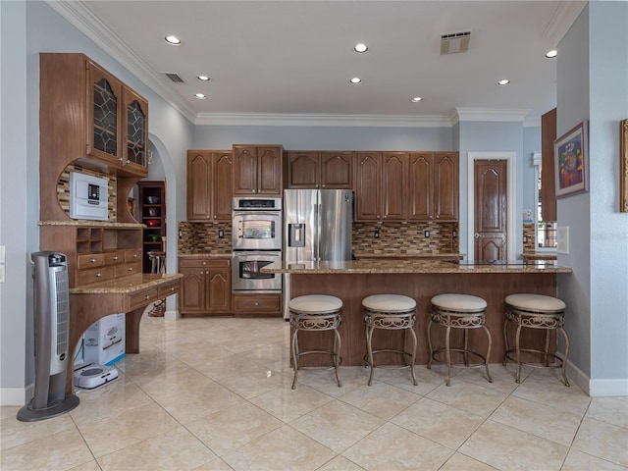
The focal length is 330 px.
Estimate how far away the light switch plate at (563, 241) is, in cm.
272.1
